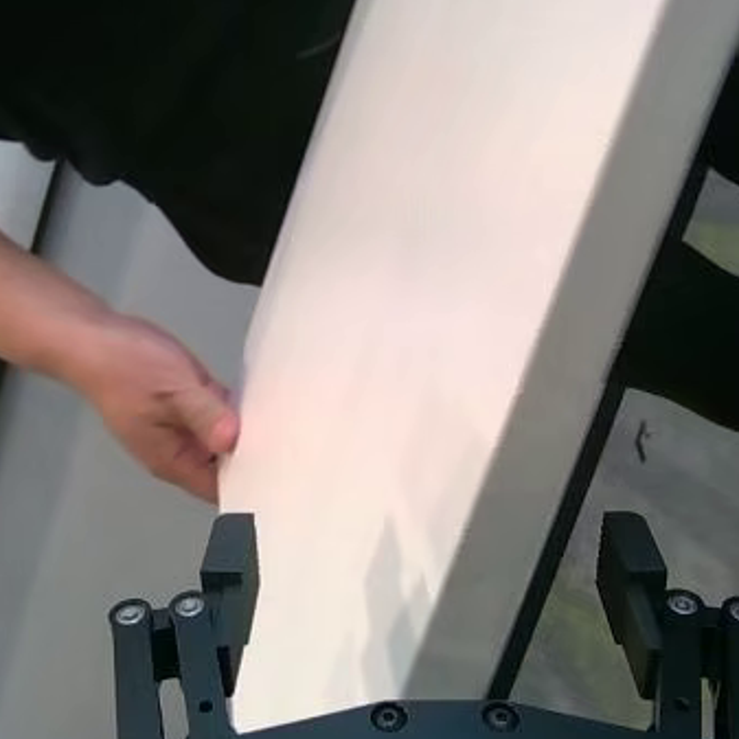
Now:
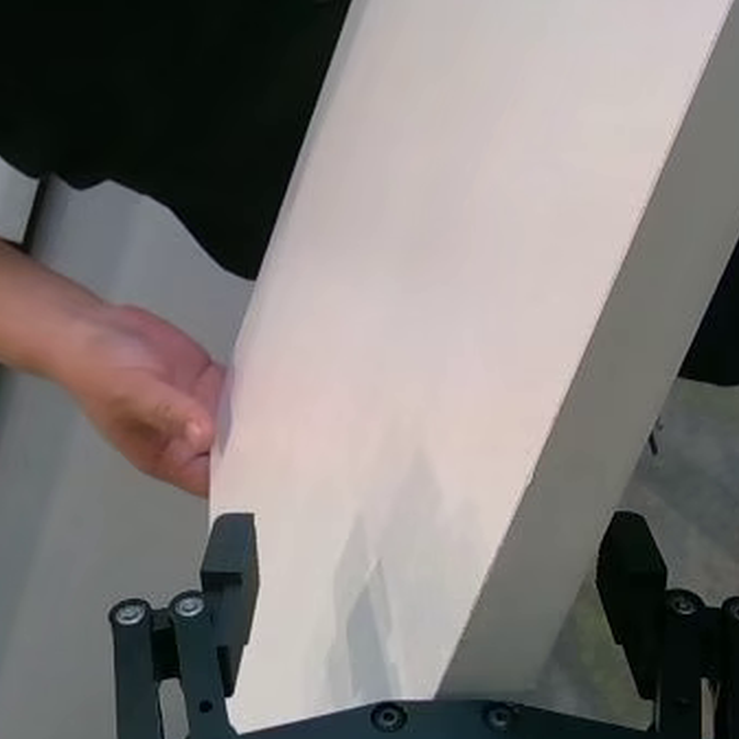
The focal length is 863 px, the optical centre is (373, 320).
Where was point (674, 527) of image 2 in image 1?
[662, 532]
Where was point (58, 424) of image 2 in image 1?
[61, 436]
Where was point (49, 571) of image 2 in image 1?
[52, 581]
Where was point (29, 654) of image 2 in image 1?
[32, 664]
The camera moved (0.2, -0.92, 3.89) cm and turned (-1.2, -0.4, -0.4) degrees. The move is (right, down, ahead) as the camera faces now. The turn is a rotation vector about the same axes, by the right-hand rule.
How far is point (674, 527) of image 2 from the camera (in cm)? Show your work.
Match in image 1: (662, 532)
Lens distortion: small
Without the rotation = (662, 532) rotated by (1.2, 0.4, 0.4) degrees = (666, 515)
Disparity in y = 515 - 527 = -12 px
Pixels from centre = 515 - 320 = 195 px
Depth = (focal length × move down - pixels from centre × move ahead) / disparity = (863 × (-0.92) - 195 × 3.89) / (-12) = (-793.96 - 758.55) / (-12) = -1552.51 / (-12) = 129.4 cm
